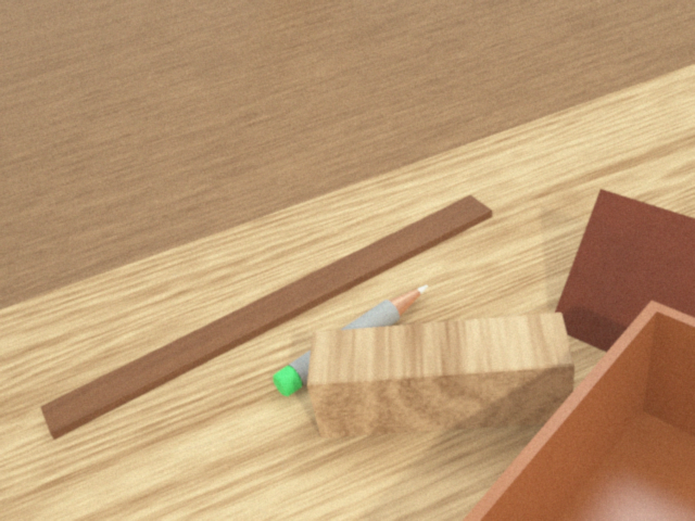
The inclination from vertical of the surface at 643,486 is 90 degrees.
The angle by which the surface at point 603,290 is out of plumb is 39 degrees.
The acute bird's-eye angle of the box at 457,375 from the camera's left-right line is 2 degrees.
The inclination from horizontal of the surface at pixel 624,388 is 90 degrees.
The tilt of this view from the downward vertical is 51 degrees.
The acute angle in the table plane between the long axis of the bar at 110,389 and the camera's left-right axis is 31 degrees.
